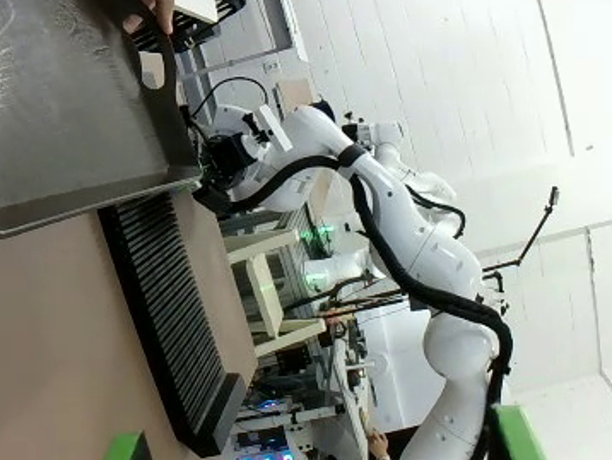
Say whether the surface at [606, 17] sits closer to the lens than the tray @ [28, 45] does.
Nope.

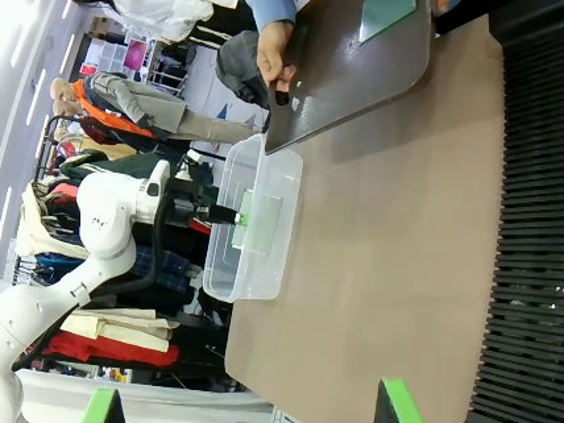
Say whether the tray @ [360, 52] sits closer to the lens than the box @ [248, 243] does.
Yep.

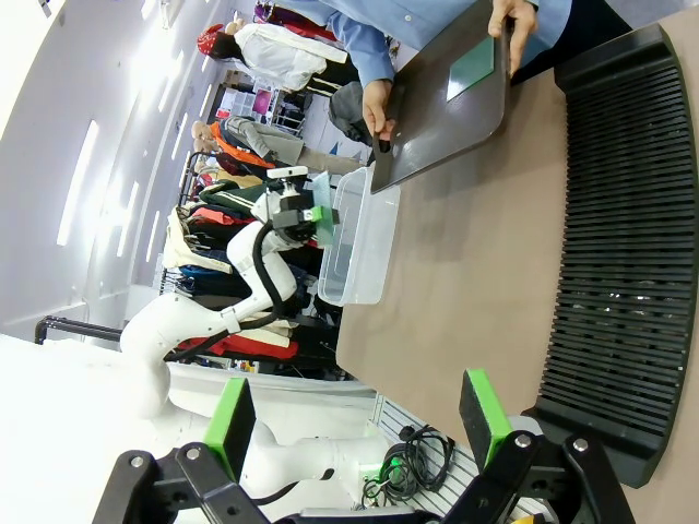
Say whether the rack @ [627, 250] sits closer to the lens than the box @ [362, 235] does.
Yep.

